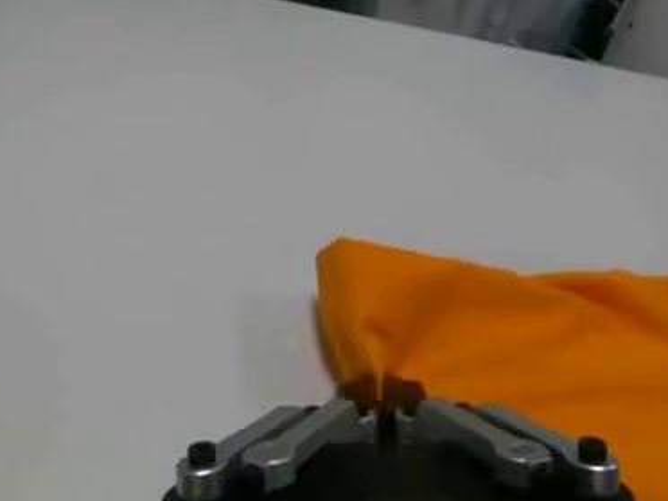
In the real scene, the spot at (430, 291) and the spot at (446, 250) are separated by 7.2 centimeters, point to point.
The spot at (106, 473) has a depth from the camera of 19.8 centimeters.
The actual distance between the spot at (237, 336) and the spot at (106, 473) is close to 7.6 centimeters.
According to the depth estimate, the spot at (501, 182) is 40.8 centimeters from the camera.
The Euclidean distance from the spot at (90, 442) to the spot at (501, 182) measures 30.8 centimeters.
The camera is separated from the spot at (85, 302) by 25.1 centimeters.
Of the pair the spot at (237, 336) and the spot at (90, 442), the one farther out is the spot at (237, 336).
